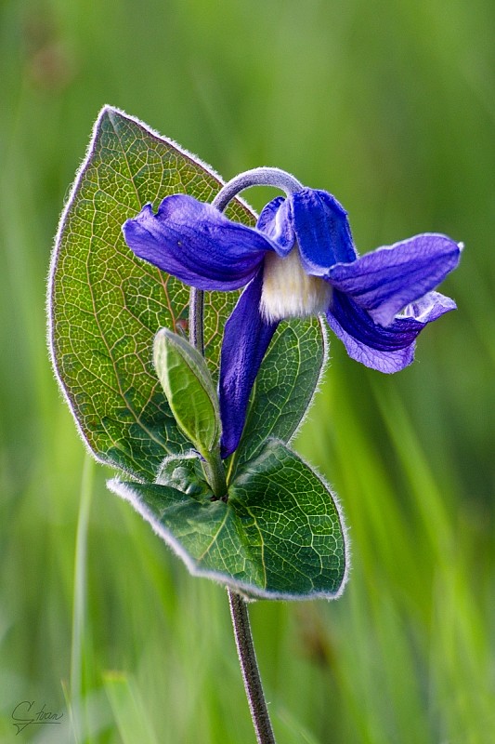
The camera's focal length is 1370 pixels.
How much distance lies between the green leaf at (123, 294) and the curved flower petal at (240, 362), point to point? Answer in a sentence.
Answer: That's roughly 37 mm.
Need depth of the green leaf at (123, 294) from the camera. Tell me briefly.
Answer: 269 mm.
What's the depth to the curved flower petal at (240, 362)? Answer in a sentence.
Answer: The camera is 243 mm from the curved flower petal at (240, 362).
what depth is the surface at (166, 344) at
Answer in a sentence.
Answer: I'd estimate 226 mm.
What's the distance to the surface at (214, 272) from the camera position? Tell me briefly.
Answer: Close to 229 mm.
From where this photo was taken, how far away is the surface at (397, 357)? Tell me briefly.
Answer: Estimated at 250 mm.
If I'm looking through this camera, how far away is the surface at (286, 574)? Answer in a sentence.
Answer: That's 234 mm.
